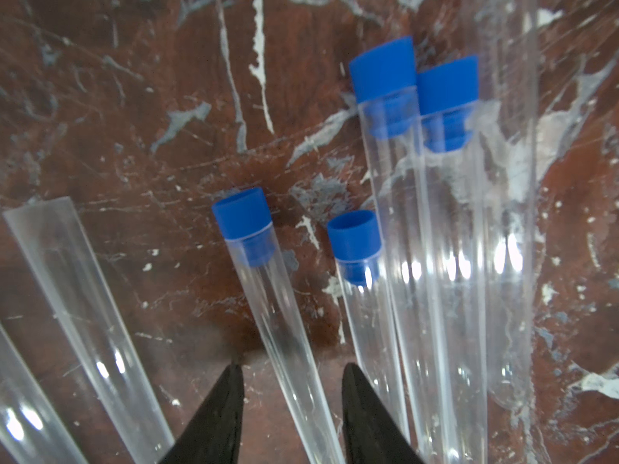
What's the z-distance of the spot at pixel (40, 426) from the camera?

About 10.2 cm

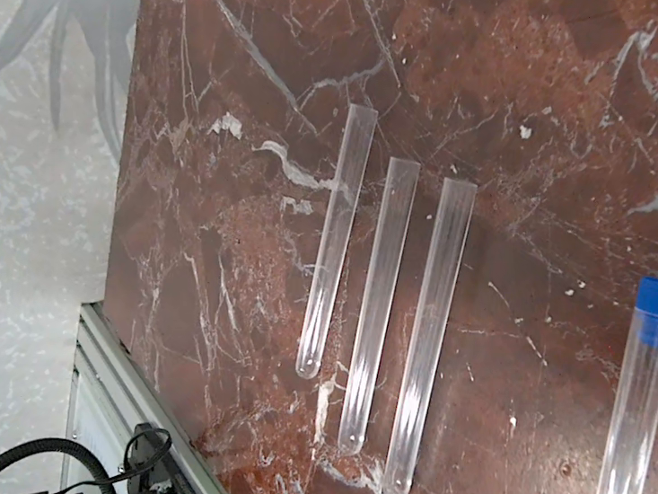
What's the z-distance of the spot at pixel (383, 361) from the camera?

About 31.4 cm

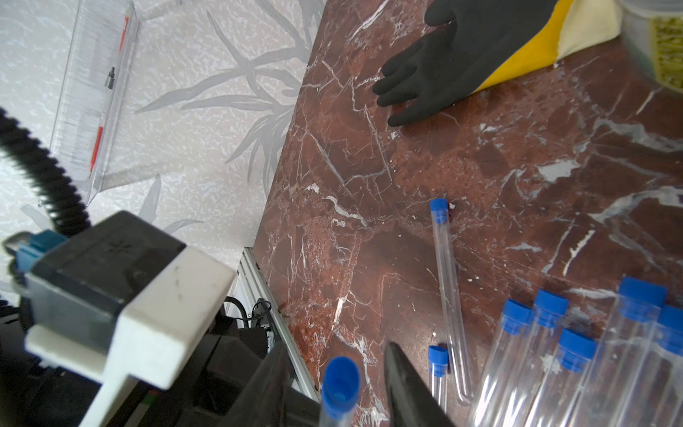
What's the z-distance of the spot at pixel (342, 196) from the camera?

About 37.5 cm

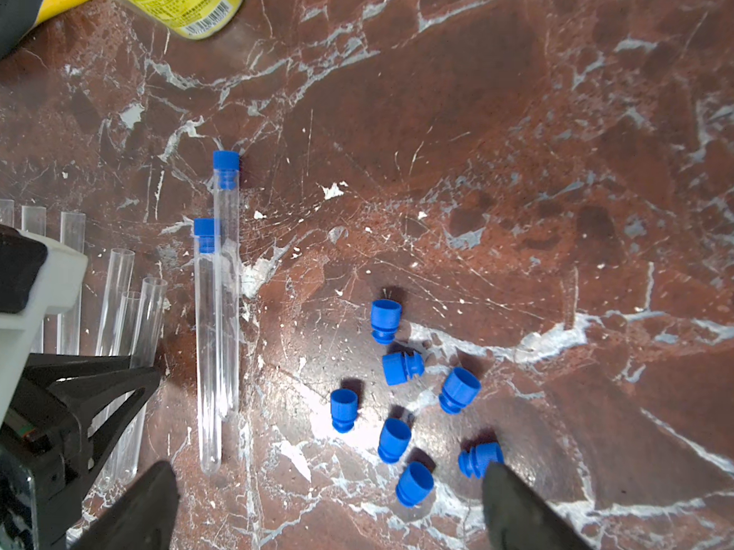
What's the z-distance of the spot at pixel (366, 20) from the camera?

About 19.8 cm

